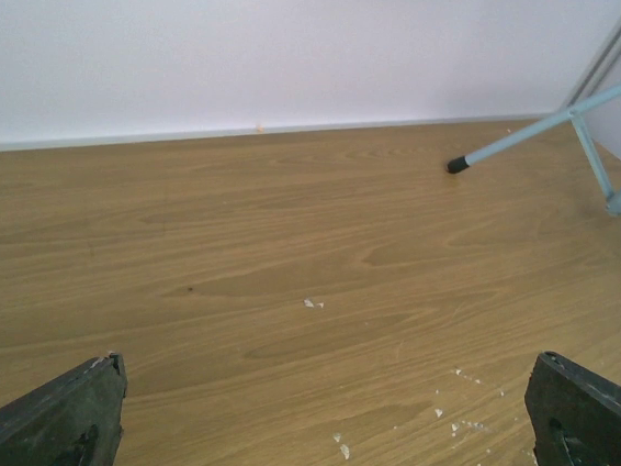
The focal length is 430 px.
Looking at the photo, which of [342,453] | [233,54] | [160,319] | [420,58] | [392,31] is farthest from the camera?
[420,58]

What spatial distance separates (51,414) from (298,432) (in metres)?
0.261

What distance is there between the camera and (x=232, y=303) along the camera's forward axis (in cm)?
36.9

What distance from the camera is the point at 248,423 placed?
30.4cm

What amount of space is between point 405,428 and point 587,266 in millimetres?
329

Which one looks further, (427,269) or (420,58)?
(420,58)

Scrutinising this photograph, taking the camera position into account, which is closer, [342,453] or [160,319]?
[342,453]

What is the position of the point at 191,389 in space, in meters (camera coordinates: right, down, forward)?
(-0.086, 0.112, 0.312)

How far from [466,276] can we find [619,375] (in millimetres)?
163

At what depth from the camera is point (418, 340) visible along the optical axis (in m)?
0.380

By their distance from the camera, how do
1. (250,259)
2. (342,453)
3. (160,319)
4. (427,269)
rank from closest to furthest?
(342,453) → (160,319) → (250,259) → (427,269)

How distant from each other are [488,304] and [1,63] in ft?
1.744

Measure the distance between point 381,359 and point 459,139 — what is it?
1.360ft

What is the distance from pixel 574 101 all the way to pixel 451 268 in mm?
588

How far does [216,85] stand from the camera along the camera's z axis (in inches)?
20.41

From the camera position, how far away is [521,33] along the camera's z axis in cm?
65.3

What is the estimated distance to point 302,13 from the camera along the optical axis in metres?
0.496

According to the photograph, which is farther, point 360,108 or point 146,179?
point 360,108

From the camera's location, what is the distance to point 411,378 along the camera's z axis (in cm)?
35.3

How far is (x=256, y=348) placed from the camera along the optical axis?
1.128 ft

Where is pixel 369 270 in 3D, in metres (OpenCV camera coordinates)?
(0.058, 0.037, 0.426)

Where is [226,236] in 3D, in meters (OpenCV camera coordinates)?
(-0.081, 0.004, 0.419)

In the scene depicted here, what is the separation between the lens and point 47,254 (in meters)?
0.365
